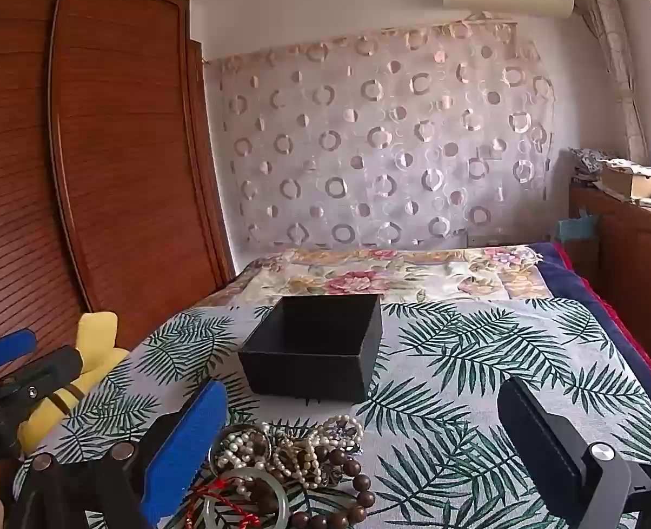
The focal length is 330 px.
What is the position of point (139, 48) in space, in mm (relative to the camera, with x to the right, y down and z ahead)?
(-740, -838, 935)

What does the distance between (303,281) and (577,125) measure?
6.600 ft

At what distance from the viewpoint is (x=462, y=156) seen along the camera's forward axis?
1917mm

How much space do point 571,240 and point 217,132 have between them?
244.9 centimetres

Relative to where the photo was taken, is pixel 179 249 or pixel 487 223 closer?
pixel 179 249

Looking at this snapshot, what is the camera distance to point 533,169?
178.0 cm

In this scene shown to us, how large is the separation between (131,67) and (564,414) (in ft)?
4.795

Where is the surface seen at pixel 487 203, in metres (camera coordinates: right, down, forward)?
(1.039, -0.415, 1.959)

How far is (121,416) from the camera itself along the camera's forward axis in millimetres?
317

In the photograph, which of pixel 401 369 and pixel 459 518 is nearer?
pixel 459 518

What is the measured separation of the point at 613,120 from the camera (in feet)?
4.502

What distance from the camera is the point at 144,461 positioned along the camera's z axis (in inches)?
2.43

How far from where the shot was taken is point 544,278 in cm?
104.7

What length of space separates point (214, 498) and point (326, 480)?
3.64 inches

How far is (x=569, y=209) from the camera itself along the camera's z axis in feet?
5.835

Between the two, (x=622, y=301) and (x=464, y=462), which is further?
(x=622, y=301)

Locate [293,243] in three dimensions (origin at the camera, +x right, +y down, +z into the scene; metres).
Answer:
(-0.235, -0.156, 2.418)

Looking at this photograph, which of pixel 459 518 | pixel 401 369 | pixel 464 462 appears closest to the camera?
pixel 459 518

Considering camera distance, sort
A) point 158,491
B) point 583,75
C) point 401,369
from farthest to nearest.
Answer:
point 583,75
point 401,369
point 158,491

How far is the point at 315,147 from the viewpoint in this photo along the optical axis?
214.8cm

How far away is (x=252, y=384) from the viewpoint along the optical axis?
33.1 centimetres

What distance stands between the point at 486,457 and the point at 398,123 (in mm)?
2075

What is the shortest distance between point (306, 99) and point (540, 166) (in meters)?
1.603
